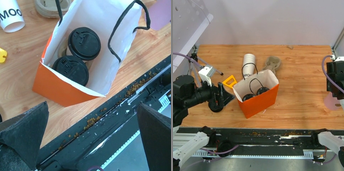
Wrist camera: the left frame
I'd like the distance from the camera to point (46, 87).
around 32.3 centimeters

depth of point (71, 145)
around 45.6 centimeters

Estimate the camera's range to point (50, 91).
around 33.8 centimeters

Depth to point (82, 124), please.
around 49.9 centimeters

